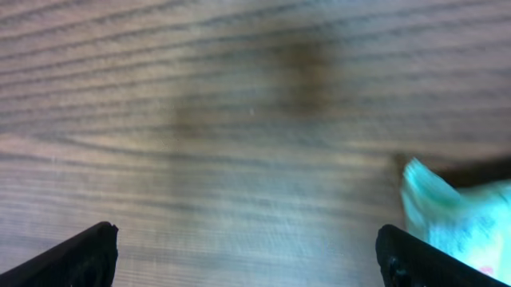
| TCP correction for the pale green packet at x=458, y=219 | Right by 3.1 inches / up by 0.2 inches |
